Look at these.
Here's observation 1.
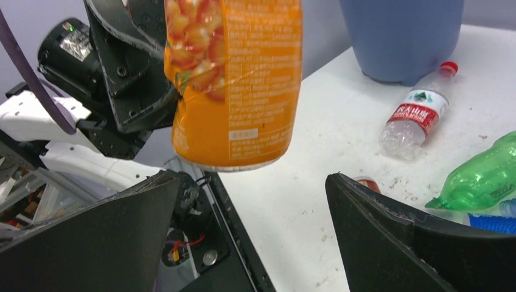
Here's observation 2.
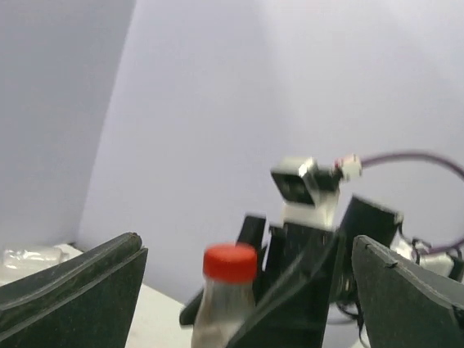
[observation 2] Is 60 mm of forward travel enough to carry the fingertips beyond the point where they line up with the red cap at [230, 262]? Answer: yes
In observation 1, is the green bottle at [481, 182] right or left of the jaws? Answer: right
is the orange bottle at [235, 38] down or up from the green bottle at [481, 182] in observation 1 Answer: up
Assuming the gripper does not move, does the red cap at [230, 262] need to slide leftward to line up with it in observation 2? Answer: no
